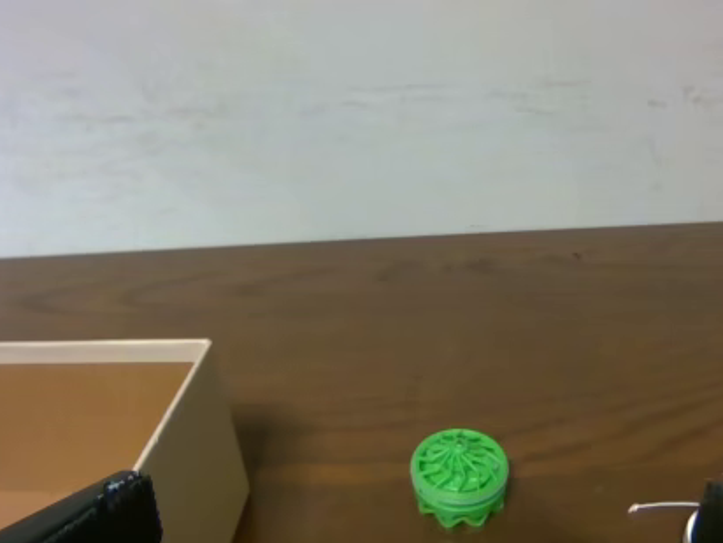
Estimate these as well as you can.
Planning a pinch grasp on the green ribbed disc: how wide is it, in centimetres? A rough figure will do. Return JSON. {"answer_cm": 5}
